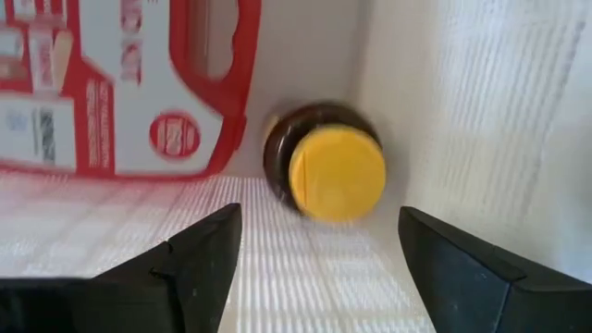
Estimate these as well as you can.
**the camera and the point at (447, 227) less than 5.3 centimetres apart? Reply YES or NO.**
NO

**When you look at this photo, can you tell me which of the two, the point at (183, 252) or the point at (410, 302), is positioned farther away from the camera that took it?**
point at (410, 302)

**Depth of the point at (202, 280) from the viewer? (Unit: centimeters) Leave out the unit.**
7.1

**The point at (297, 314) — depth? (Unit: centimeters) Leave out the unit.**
12.3

